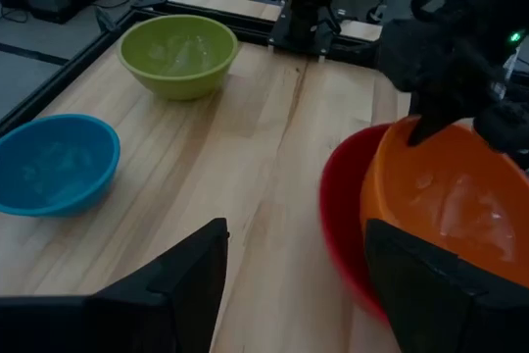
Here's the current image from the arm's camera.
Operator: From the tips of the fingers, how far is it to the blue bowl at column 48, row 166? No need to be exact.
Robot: Roughly 43 cm
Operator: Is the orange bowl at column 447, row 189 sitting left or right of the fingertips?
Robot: Right
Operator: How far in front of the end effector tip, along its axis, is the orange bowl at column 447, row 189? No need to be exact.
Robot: Roughly 25 cm
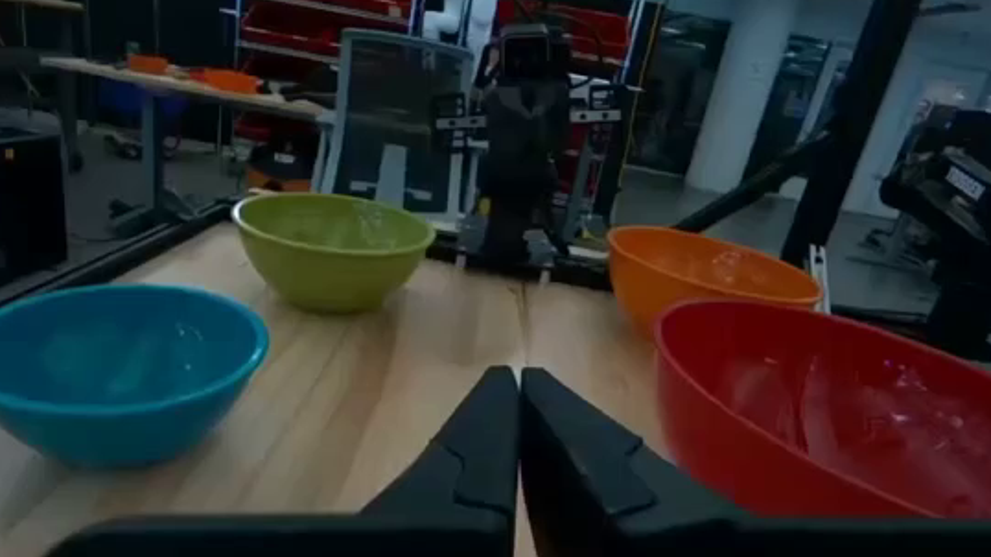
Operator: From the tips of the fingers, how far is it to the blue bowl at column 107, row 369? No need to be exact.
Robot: Roughly 36 cm
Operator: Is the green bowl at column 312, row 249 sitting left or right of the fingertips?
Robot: Left
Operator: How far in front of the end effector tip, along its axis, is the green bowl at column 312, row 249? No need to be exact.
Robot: Roughly 38 cm
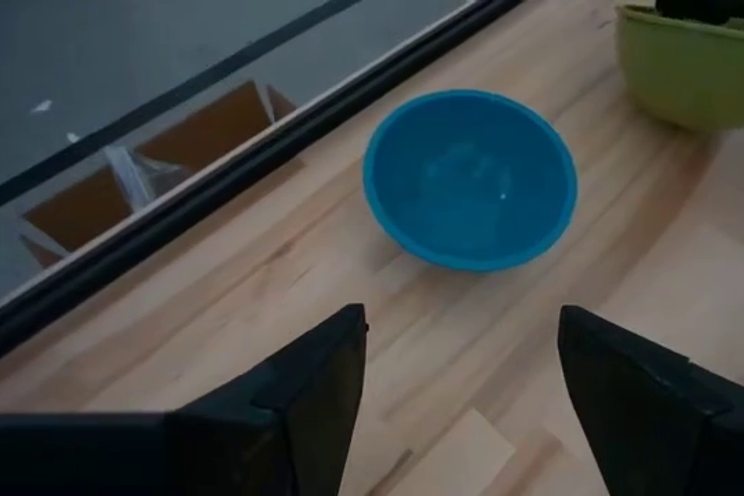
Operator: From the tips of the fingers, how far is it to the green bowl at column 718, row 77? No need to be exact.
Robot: Roughly 35 cm
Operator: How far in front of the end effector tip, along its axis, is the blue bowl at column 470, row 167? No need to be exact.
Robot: Roughly 28 cm
